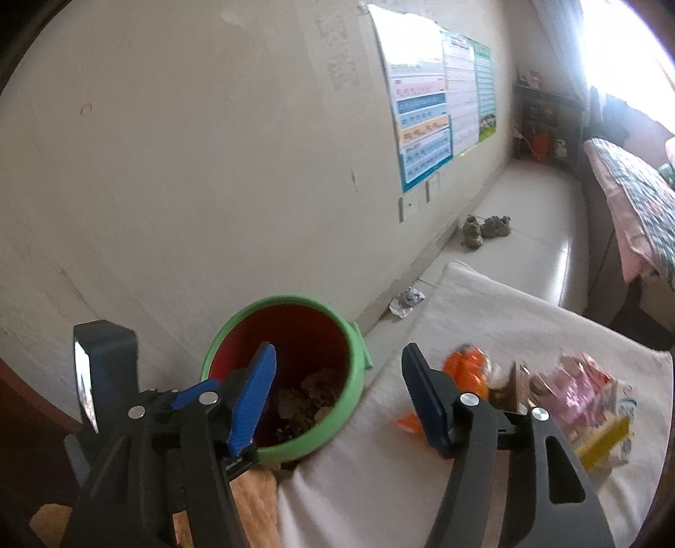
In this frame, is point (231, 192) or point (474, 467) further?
point (231, 192)

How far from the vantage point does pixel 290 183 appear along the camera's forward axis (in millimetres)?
463

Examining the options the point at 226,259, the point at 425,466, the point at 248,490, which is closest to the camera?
the point at 248,490

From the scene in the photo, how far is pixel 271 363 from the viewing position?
0.350 feet

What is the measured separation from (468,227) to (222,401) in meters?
1.235

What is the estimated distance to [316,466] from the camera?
0.238 metres

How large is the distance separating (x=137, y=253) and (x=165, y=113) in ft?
0.710

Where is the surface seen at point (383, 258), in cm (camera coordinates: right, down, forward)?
(14.3, -8.0, 80.0)

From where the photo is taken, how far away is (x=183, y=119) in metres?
0.275

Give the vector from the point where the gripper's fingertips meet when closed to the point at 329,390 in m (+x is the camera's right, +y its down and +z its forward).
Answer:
(-0.017, 0.166, 0.333)

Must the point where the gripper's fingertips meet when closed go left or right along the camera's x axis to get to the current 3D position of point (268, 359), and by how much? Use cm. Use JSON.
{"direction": "left", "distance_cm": 3.1}

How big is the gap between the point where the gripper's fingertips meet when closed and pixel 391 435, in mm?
189

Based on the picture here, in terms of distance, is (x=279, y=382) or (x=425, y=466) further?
(x=279, y=382)

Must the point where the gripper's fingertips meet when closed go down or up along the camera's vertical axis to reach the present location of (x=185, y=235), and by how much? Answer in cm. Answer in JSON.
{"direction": "up", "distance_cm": 11.4}

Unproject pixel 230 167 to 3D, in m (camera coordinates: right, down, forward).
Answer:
(-0.175, -0.191, 0.367)

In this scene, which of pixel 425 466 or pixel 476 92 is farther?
pixel 476 92

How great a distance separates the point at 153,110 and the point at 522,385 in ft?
1.908

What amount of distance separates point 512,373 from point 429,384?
225 millimetres

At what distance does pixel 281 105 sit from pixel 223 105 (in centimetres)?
11.0

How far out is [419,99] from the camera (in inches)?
24.20

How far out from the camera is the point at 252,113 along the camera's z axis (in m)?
0.346

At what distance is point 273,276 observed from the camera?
526 mm

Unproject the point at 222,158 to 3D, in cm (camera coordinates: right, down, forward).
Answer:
(-18.5, -20.1, 35.1)

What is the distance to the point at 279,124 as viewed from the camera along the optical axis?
1.286 feet

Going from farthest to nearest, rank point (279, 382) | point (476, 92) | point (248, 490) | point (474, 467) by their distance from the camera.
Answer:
point (476, 92)
point (279, 382)
point (248, 490)
point (474, 467)

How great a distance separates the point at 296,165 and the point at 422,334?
0.373m

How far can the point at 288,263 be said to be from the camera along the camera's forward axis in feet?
1.775
